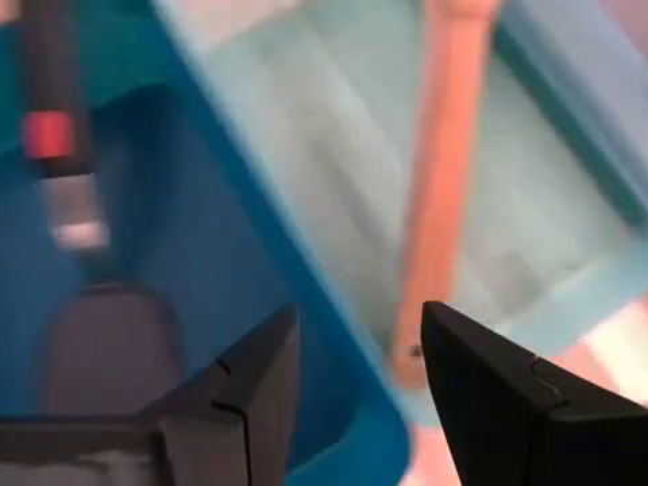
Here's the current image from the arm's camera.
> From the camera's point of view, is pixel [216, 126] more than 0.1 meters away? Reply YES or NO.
YES
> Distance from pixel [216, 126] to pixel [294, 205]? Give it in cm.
6.5 centimeters
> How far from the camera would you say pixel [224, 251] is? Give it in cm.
24.9 centimeters
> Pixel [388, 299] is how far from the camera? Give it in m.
0.242 meters
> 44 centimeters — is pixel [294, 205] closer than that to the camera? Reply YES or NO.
YES
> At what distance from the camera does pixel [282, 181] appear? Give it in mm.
257 millimeters
